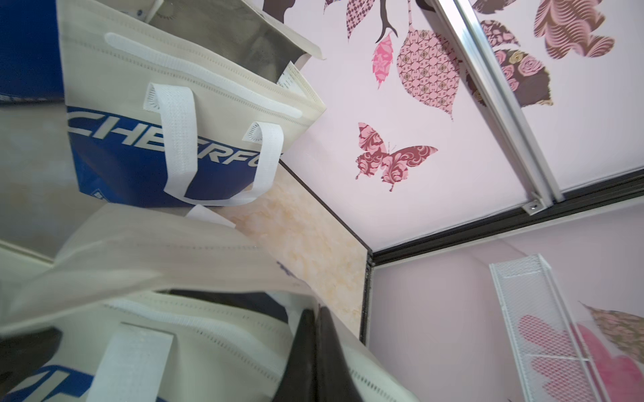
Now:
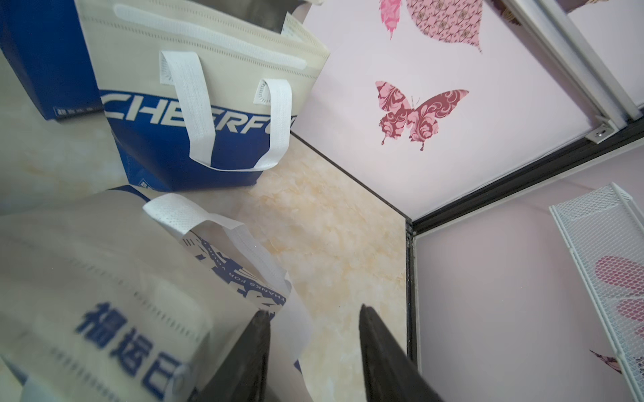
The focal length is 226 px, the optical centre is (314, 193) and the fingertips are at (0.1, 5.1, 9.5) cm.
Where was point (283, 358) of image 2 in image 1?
out of view
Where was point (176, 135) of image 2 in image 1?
[151, 159]
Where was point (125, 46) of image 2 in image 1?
[110, 71]
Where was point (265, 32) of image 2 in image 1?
[268, 83]
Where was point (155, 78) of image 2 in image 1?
[138, 103]
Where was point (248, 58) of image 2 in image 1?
[244, 101]
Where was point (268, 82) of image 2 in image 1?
[261, 125]
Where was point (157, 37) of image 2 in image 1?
[149, 68]
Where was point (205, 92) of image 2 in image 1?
[194, 130]
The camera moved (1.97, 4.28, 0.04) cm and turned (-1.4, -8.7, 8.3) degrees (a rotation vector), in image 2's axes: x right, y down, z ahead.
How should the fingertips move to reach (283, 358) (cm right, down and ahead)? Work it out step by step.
Match in image 1: out of view, so can't triangulate
Depth by eye ≈ 11.5 cm
Right of the camera ≈ -1.6 cm
Down from the camera ≈ 7.8 cm
From the fingertips = (right, down, depth) − fingertips = (-1.6, 7.8, 11.5) − (0.1, 5.1, 9.5) = (-1.7, 2.7, 2.0) cm
Is that point where the fingertips would close? no
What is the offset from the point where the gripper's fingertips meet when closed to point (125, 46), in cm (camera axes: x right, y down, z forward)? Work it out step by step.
Match in image 1: (110, 71)
Lens distortion: small
With the camera's turn undone = (110, 71) rotated by (1.4, 8.7, -8.3) degrees = (150, 104)
Parallax in y = 104 − 46 = 58 px
Pixels from centre = 104 − 193 = -89 px
Depth = (focal length × move down − pixels from centre × move ahead) / parallax = (226 × 4.28 − (-89) × 0.04) / 58 = (967.28 − (-3.56)) / 58 = 970.84 / 58 = 16.7 cm
Right of the camera ≈ -13.9 cm
Down from the camera ≈ -10.1 cm
From the fingertips = (right, down, depth) − fingertips = (-13.9, -10.1, 16.7) − (0.1, 5.1, 9.5) = (-14.0, -15.2, 7.2) cm
Is that point where the fingertips would close? no
